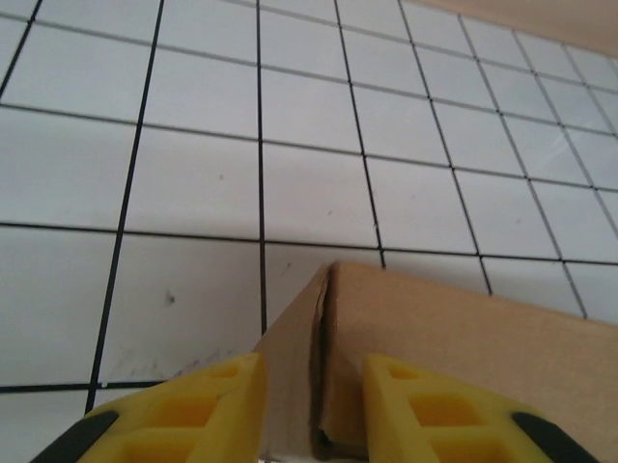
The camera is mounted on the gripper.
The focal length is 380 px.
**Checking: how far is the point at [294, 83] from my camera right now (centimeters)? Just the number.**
38.6

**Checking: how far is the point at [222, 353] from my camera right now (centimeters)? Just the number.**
24.4

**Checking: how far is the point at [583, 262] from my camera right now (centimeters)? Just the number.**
38.3

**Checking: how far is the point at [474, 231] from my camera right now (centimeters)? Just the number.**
35.9

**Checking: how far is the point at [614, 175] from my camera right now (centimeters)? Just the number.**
47.5

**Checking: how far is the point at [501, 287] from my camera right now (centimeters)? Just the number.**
33.6

